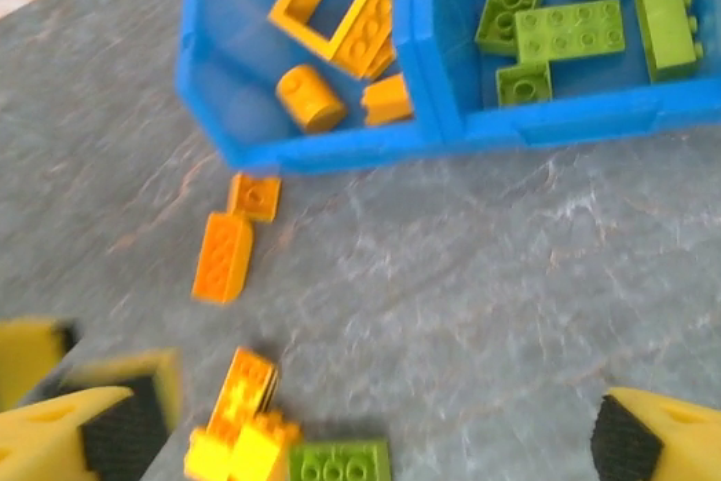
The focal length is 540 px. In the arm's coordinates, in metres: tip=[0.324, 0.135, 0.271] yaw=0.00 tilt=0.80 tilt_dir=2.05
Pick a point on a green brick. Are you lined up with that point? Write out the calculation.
Green brick: at (339, 472)
Going straight down, the gripper lands at: (551, 359)
Offset right in the image ~ -0.132 m
Offset up in the image ~ -0.070 m
Image right, in the arm's axes = (cos(yaw), sin(yaw)) = (cos(0.00), sin(0.00)) = (1.000, 0.000)
Image up, in the arm's axes = (-sin(yaw), cos(yaw)) = (0.000, 1.000)
Move = offset right * image right + offset up * image up = -0.132 * (1.000, 0.000) + (-0.070) * (0.000, 1.000) = (-0.132, -0.070) m
New position = tip + move = (0.324, 0.135) + (-0.132, -0.070) = (0.192, 0.065) m
Distance to move = sqrt((-0.132)**2 + (-0.070)**2) = 0.149 m
Lined up (within 0.02 m)? 0.149 >= 0.02, so no
